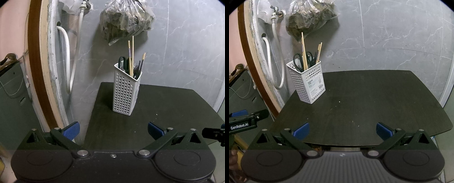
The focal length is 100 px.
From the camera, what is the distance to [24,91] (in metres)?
0.651

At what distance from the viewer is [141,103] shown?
1.514ft

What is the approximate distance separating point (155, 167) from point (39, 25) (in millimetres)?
623

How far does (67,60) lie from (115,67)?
0.230 m

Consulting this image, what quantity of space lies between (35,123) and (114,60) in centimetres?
87.5

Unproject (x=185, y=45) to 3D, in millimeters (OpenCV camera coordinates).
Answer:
(472, -334, 509)

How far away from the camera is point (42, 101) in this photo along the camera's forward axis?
1.822 feet

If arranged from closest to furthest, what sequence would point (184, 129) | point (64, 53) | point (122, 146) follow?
point (122, 146) < point (184, 129) < point (64, 53)

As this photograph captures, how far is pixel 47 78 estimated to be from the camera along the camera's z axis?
491mm

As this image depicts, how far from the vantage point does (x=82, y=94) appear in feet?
2.313

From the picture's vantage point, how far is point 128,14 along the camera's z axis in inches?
13.25

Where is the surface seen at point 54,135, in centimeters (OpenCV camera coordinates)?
(-5.2, 3.4, 7.7)

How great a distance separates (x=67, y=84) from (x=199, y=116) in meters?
0.655

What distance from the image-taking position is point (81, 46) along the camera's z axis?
0.545 metres

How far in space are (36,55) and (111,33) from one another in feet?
1.321

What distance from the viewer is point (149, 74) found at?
2.069 ft

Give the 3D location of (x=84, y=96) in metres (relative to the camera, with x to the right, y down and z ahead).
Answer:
(-0.199, 0.001, 0.712)

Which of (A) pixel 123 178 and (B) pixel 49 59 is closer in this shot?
(A) pixel 123 178

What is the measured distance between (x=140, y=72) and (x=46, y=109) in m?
0.604

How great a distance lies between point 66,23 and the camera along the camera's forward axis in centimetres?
47.0

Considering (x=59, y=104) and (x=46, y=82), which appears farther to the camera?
(x=59, y=104)

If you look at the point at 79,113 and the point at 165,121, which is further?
the point at 79,113

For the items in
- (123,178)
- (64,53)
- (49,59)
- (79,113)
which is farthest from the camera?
(79,113)
